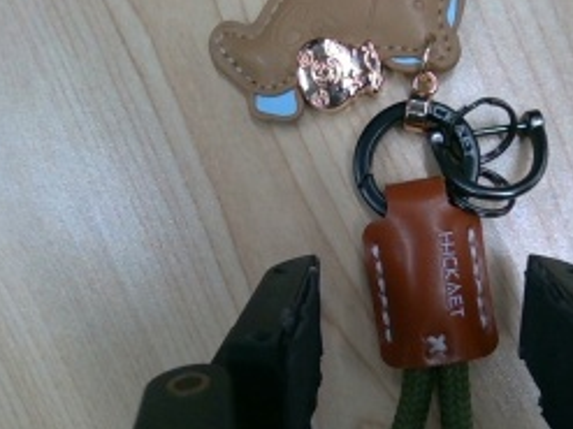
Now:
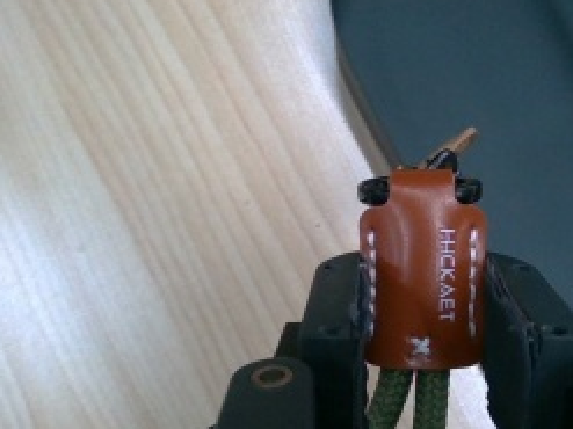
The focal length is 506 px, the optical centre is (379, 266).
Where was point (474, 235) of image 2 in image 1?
moved
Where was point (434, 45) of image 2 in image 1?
out of view
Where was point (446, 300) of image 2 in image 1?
moved
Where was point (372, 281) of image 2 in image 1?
on the gripper
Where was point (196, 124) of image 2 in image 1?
out of view
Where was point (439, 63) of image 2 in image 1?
out of view
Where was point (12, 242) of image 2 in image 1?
out of view
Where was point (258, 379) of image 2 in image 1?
on the gripper
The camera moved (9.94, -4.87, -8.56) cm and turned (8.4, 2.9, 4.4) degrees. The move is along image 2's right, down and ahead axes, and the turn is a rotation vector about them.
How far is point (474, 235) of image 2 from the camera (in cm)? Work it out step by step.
Same point in image 1: it moved, so can't triangulate
Depth ≈ 9.0 cm
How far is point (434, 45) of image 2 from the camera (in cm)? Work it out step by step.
Same point in image 1: out of view, so can't triangulate
Depth ≈ 22.1 cm
